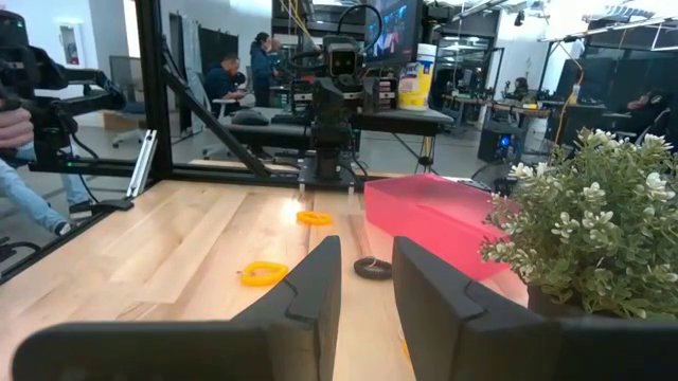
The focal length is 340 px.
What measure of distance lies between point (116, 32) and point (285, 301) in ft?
16.837

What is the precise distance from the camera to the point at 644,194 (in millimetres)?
233

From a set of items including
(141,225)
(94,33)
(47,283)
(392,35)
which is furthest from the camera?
(94,33)

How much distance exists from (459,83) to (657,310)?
5558mm

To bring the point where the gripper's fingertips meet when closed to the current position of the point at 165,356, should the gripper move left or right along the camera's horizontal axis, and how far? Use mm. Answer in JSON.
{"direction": "left", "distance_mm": 28}

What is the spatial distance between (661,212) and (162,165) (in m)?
0.784

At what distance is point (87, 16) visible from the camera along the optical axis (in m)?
3.884

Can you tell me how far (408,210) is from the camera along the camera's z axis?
1.755 feet

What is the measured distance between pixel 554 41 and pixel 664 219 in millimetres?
5462

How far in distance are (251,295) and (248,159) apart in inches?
16.19

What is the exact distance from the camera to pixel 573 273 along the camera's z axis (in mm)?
250

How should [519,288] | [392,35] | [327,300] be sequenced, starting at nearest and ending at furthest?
[327,300] < [519,288] < [392,35]

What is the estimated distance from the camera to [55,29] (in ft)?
12.266

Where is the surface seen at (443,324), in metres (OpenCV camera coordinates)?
(0.021, 0.026, 0.069)

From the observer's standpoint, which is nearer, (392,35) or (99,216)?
(99,216)

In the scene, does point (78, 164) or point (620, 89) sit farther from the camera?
point (620, 89)

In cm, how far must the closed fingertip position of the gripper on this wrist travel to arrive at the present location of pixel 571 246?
21.2

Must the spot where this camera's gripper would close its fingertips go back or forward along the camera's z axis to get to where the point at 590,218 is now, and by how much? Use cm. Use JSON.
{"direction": "forward", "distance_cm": 12.4}

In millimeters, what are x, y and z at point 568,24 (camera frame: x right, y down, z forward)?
(3094, -2239, 4537)

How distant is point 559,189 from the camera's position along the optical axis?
0.282m

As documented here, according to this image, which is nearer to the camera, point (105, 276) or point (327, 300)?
point (327, 300)

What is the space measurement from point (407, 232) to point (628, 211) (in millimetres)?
323

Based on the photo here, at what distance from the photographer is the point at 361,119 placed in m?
1.074

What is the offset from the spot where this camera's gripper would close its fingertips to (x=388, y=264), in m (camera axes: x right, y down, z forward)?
(0.060, 0.078, 0.357)

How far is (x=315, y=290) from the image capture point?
0.069m

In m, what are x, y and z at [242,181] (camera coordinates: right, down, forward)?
(-0.206, -0.025, 0.756)

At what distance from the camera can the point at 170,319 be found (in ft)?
1.131
